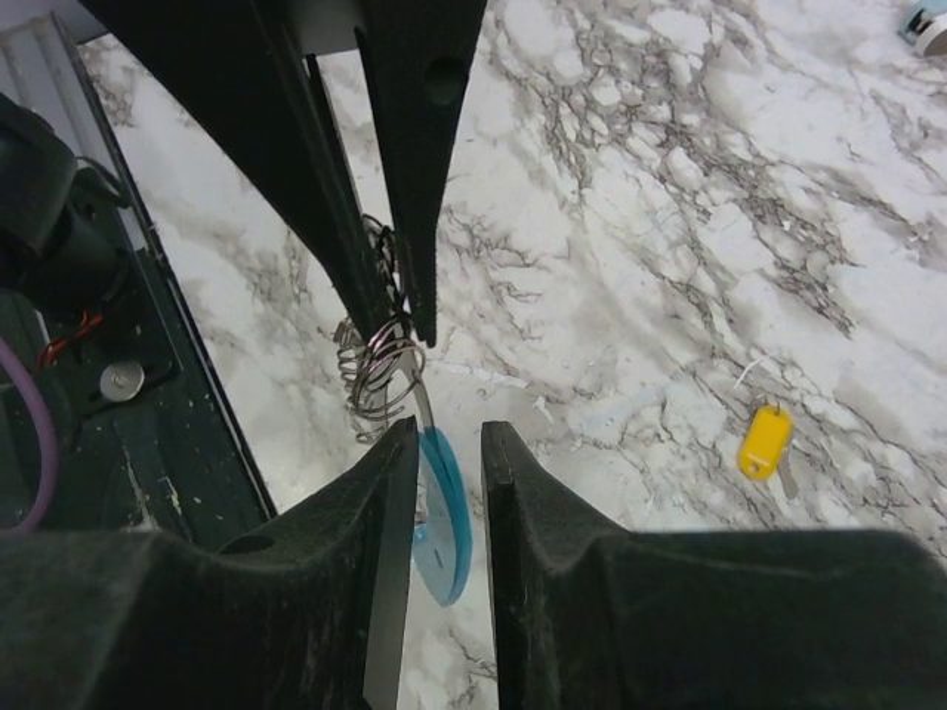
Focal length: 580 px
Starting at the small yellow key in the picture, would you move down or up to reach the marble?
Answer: Up
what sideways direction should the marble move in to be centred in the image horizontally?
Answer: Left
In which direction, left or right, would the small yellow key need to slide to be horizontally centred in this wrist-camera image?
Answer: Left
